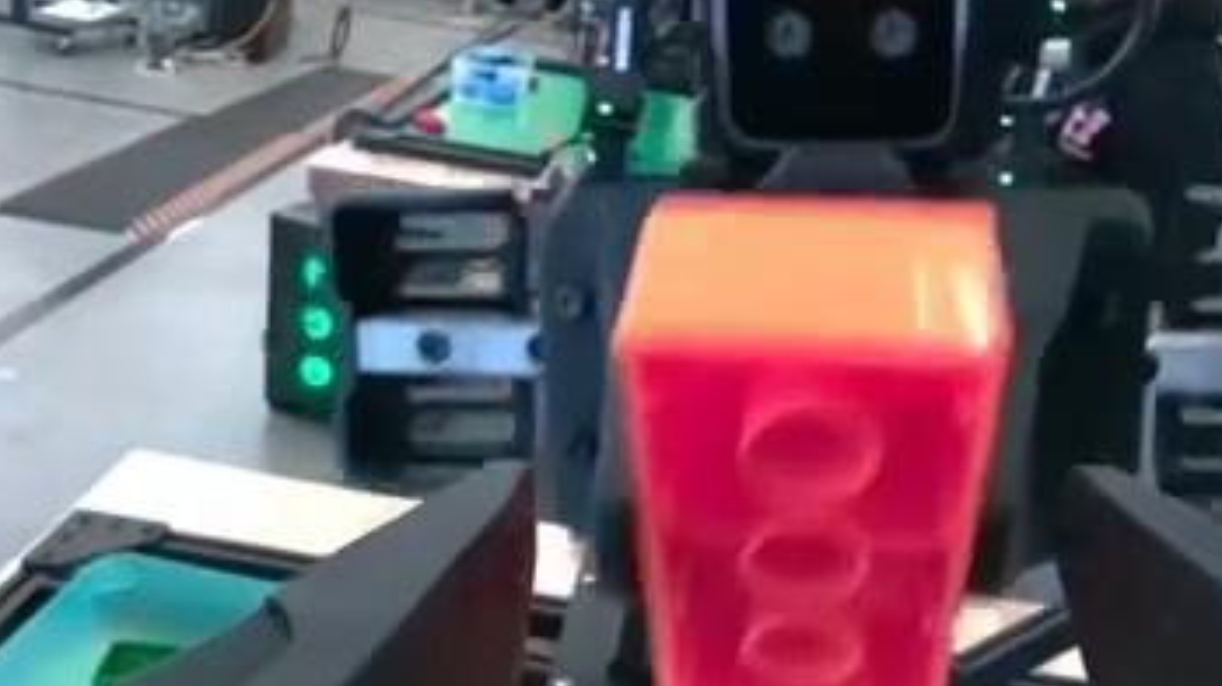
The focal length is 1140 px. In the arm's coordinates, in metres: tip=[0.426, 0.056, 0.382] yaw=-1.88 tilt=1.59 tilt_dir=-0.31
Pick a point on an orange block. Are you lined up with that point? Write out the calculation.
Orange block: pixel (814, 334)
Spot straight below the gripper: below the image
Gap right in the image ≈ -0.004 m
Gap up in the image ≈ -0.007 m (measured in the arm's xy plane; from this camera angle, the point appears above the landing spot)
Image right, in the arm's axes = (cos(yaw), sin(yaw)) = (cos(-1.88), sin(-1.88)) = (-0.304, -0.953)
Image up, in the arm's axes = (-sin(yaw), cos(yaw)) = (0.953, -0.304)
Move = gap right × image right + gap up × image up = -0.004 × (-0.304, -0.953) + (-0.007) × (0.953, -0.304) = (-0.005, 0.006) m
New position = tip + move = (0.426, 0.056) + (-0.005, 0.006) = (0.421, 0.062) m
Length of the move = √((-0.005)² + 0.006²) = 0.008 m
Lined up (within 0.02 m)? 0.008 < 0.02, so yes
